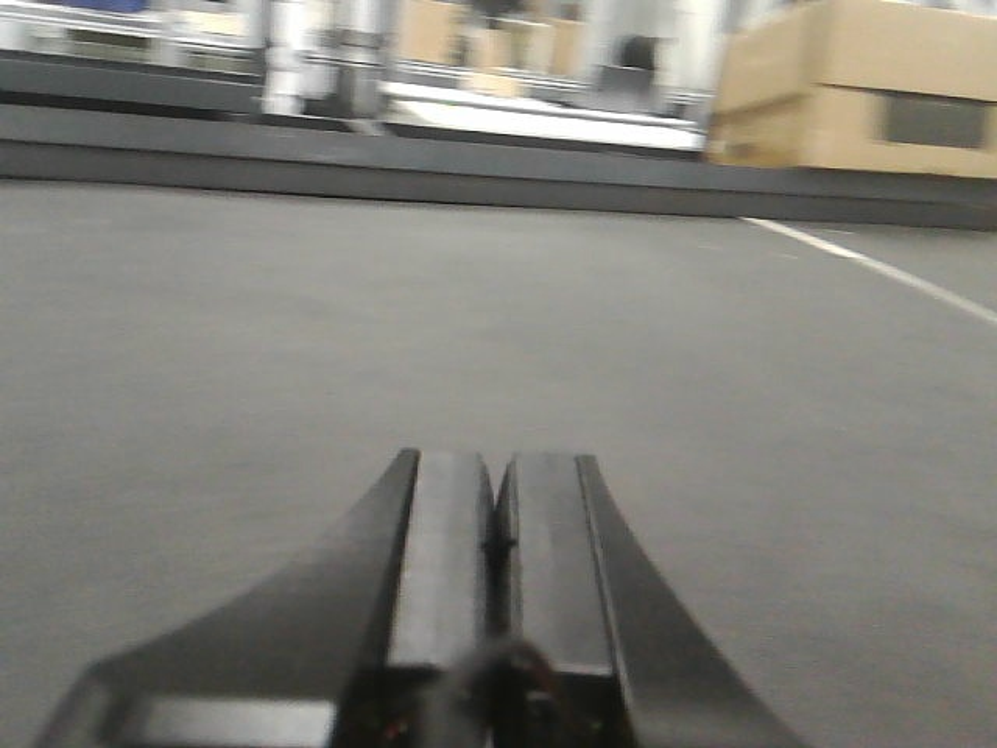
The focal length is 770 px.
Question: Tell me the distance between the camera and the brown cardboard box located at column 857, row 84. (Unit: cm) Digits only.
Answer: 117.9

